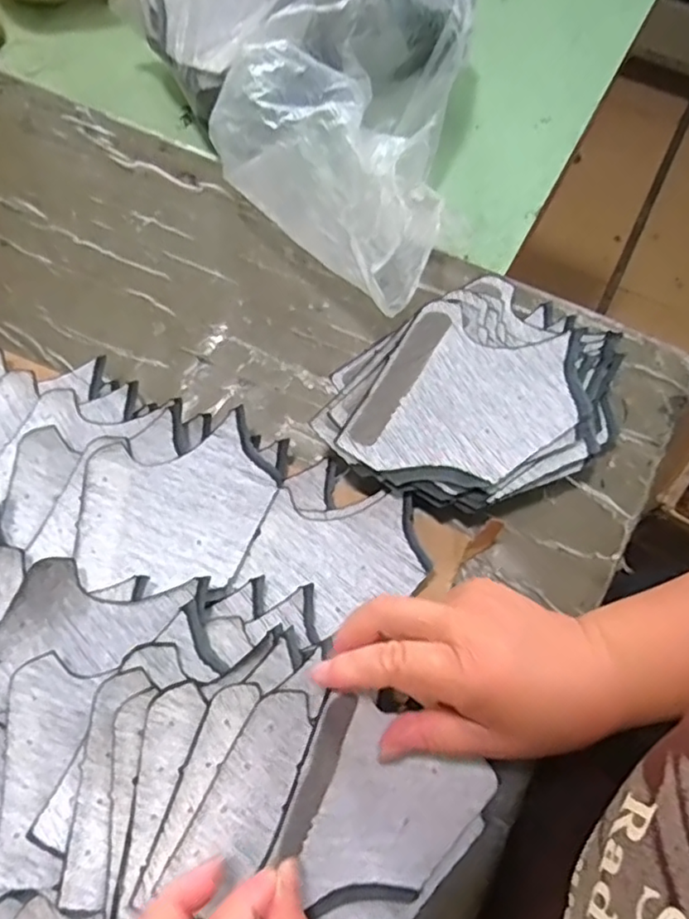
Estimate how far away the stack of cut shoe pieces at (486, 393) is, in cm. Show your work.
Opposite edges: (311, 421), (613, 421)
Real span: about 17.8 cm
Apparent span = 613 - 311 = 302 px
Focal length: about 630 px
Distance = focal length * real span / apparent span = 630 * 17.8 / 302 = 37.1 cm
